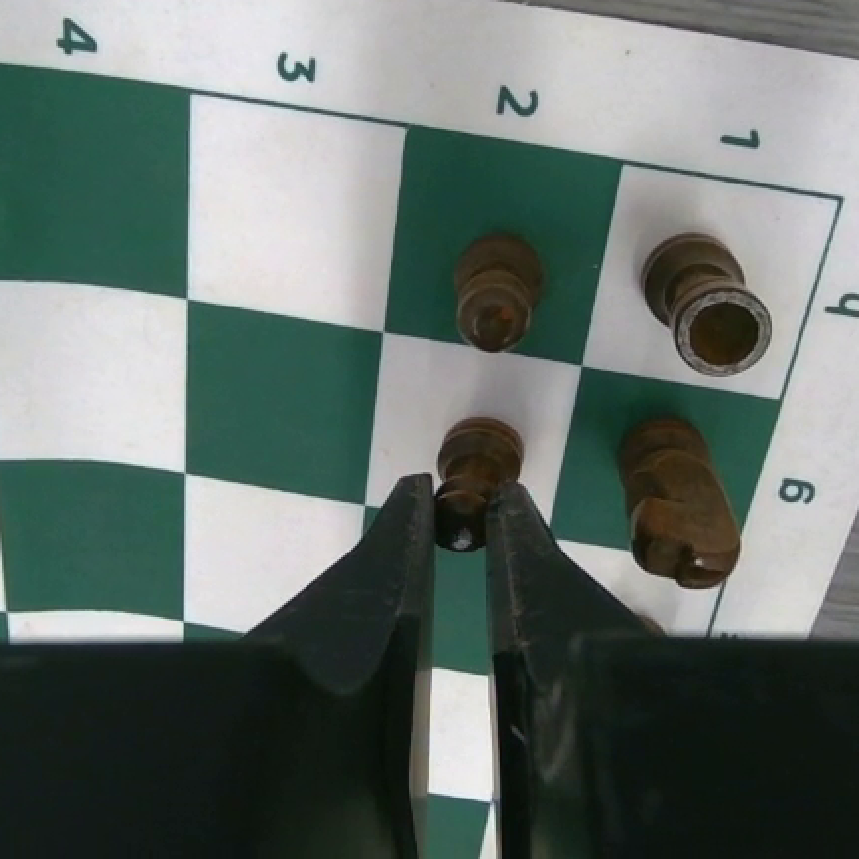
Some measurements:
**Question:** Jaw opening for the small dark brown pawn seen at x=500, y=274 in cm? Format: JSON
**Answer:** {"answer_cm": 1.3}

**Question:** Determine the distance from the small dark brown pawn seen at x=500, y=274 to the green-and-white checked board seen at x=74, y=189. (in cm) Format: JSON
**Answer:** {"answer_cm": 7.8}

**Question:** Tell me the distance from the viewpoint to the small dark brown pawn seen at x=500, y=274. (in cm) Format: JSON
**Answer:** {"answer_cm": 13.4}

